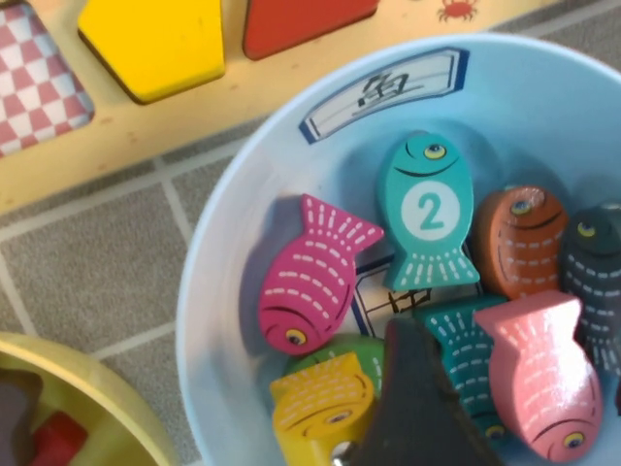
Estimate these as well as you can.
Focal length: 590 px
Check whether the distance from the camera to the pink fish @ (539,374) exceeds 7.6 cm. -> Yes
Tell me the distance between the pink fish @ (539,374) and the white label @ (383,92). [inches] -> About 3.0 in
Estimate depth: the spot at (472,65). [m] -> About 0.127 m
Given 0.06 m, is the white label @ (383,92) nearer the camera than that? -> No
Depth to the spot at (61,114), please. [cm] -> About 15.5 cm
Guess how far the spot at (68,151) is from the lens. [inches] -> About 6.1 in
